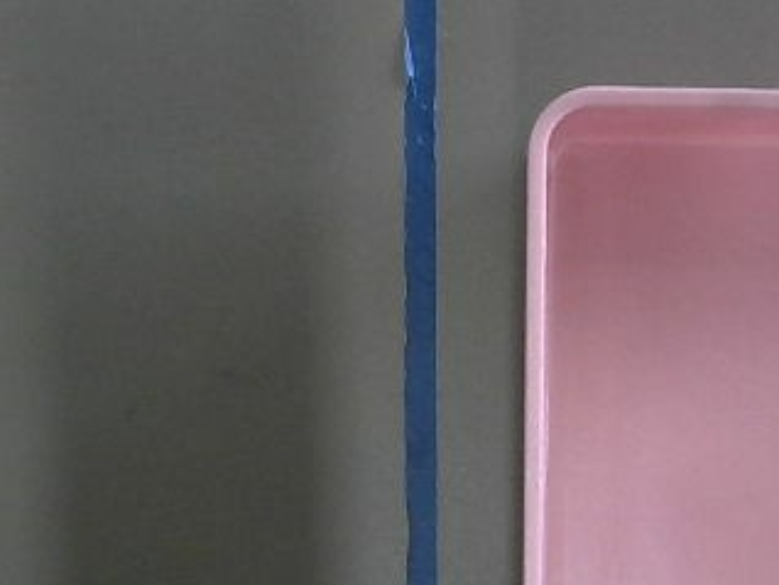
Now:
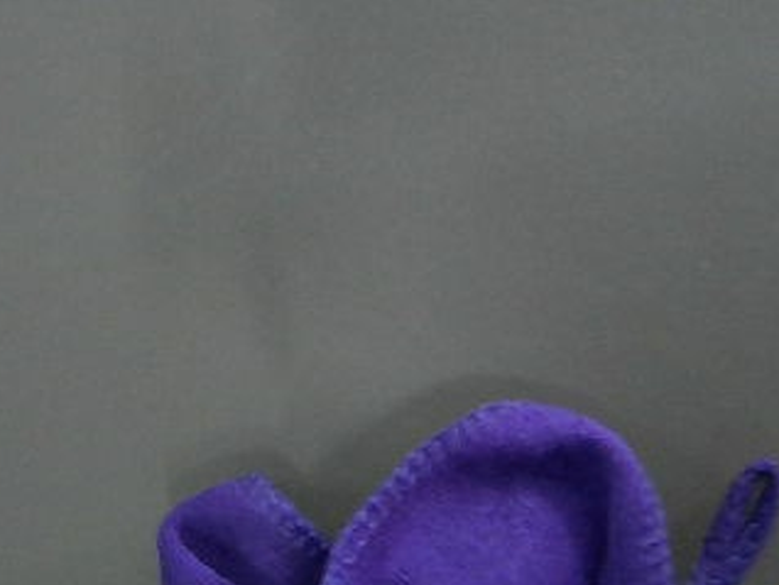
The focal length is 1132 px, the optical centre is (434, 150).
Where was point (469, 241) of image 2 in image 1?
out of view
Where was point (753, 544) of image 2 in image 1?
out of view
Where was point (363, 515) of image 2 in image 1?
out of view
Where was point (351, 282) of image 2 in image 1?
out of view
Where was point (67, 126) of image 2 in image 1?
out of view
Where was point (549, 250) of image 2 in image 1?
out of view
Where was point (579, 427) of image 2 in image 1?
out of view
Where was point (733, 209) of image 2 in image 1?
out of view
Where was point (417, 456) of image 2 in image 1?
out of view
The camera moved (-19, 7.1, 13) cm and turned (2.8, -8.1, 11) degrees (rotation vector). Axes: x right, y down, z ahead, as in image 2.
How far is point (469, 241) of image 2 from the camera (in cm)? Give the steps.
Match in image 1: out of view, so can't triangulate
Depth by eye ≈ 26.4 cm
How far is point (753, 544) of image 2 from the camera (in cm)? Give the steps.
Match in image 1: out of view, so can't triangulate
Depth by eye ≈ 24.9 cm
